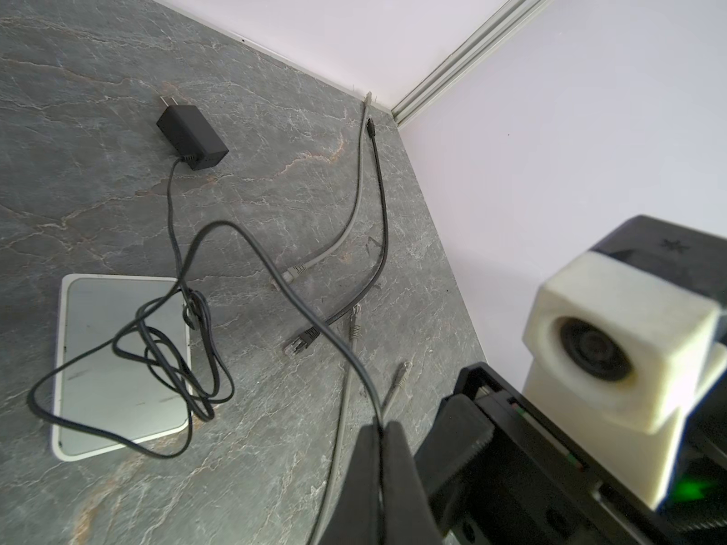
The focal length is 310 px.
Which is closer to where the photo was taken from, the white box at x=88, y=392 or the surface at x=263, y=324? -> the white box at x=88, y=392
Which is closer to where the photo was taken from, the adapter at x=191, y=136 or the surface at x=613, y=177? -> the adapter at x=191, y=136
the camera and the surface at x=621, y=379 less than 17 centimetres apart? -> yep
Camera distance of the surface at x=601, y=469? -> 10.8 centimetres
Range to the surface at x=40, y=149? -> 23.0 centimetres
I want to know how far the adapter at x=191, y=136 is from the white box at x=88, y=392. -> 20.8 centimetres
